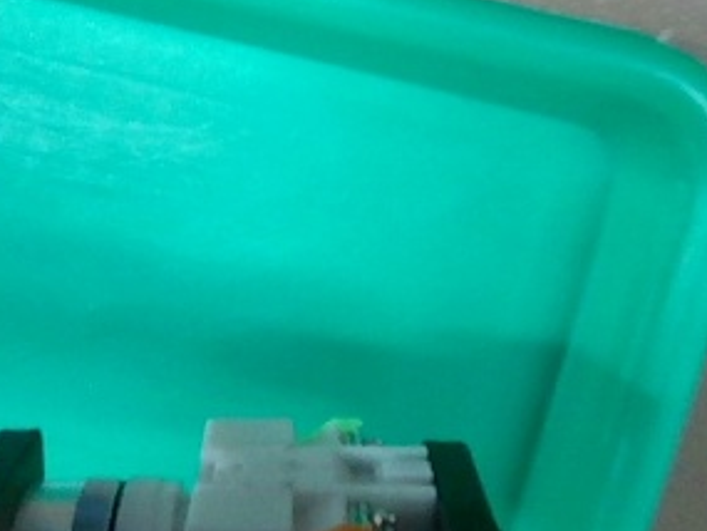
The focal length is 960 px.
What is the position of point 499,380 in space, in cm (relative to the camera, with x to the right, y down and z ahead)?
(3.3, 2.6, 22.5)

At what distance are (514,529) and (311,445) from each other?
101 mm

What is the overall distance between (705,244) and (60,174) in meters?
0.140

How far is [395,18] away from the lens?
180mm

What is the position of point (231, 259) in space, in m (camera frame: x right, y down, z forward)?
(-0.028, -0.002, 0.222)

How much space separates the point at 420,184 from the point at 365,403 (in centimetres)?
5.3

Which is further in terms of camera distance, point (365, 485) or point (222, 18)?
point (222, 18)

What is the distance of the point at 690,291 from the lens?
190mm

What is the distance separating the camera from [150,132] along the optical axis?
0.706 feet

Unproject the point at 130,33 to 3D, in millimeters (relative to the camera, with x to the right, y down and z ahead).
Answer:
(-50, -52, 209)

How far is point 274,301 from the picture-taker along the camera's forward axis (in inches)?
8.82

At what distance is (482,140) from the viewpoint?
0.209 metres

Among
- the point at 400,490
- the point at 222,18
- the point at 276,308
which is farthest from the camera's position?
the point at 276,308

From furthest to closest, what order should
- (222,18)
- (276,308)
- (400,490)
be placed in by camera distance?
(276,308) → (222,18) → (400,490)

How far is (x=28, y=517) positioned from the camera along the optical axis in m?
0.136

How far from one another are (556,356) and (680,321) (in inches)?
1.42

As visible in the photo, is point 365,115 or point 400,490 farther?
point 365,115

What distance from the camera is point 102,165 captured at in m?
0.218

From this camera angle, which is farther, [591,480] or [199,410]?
[199,410]

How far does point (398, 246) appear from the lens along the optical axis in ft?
0.715

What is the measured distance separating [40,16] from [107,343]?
79 millimetres

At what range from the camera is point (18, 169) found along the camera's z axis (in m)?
0.221
